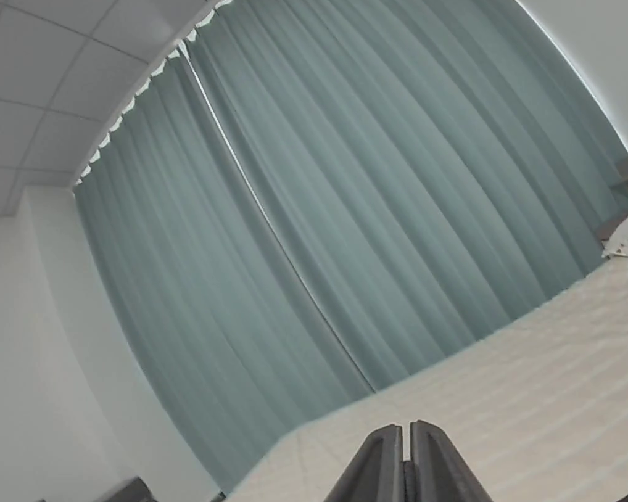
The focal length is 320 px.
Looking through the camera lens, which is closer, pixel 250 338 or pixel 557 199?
pixel 557 199

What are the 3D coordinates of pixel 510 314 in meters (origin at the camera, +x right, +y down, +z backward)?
(0.894, 0.294, -1.267)

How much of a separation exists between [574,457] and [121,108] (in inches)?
122.20

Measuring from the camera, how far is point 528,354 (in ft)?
2.239

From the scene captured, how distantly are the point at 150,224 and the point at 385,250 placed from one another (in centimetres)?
165.8

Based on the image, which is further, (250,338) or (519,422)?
(250,338)

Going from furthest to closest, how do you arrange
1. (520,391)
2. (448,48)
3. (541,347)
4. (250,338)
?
(250,338)
(448,48)
(541,347)
(520,391)

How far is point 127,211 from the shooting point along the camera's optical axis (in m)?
2.331

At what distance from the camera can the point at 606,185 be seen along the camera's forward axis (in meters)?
1.056

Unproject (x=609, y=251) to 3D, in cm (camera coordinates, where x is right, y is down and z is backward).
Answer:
(100.9, -0.9, -80.0)

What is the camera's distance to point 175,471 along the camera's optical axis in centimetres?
205.2

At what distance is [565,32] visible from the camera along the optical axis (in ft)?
3.083

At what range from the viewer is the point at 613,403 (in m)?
0.328

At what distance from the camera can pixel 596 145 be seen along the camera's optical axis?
1.058 m

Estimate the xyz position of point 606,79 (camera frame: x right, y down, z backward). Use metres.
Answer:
(1.140, -0.743, -0.856)

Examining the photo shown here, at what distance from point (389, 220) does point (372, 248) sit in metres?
0.162

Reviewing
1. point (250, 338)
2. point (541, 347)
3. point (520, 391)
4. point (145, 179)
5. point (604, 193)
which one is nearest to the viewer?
point (520, 391)

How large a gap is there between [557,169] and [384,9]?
4.007 feet

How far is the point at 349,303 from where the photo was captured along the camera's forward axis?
1.610m

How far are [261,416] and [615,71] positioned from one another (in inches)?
101.22

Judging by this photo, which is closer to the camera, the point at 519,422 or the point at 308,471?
the point at 519,422

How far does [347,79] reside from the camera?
5.060 feet

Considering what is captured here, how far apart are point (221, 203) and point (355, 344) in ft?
3.645
